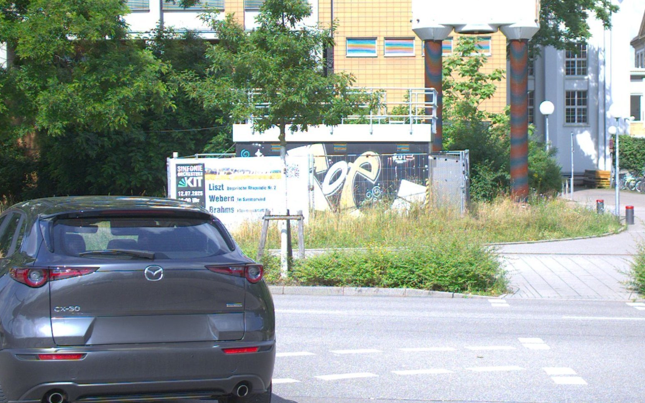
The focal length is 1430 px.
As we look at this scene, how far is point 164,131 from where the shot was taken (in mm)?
41679

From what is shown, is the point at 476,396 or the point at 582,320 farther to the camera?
the point at 582,320

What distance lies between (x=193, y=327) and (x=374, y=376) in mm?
4114

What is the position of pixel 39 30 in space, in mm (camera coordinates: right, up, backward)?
(-6933, 4158, -35075)

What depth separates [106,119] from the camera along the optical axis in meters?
36.1

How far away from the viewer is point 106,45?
3618cm

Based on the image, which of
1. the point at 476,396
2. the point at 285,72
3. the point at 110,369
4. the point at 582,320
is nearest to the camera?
the point at 110,369

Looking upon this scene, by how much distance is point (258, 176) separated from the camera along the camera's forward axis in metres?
33.4

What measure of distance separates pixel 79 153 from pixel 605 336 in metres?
28.0

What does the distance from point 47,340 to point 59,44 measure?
90.6 ft

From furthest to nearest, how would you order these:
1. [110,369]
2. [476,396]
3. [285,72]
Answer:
[285,72], [476,396], [110,369]

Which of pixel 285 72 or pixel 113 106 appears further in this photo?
pixel 113 106

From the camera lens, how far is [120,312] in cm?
822

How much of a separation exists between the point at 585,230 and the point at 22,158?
2017 cm

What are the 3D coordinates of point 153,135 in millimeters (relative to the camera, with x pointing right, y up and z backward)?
(-4849, 1875, -41104)

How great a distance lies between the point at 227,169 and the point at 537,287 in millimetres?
12186

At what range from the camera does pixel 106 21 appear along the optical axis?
34.8 meters

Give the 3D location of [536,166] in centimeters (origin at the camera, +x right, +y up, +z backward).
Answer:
(597, 97, -3988)

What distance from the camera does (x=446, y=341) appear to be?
1553 centimetres

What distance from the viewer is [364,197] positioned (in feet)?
112

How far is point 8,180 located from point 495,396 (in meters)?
37.2

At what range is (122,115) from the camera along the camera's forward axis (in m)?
36.1

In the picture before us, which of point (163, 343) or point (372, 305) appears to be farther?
point (372, 305)
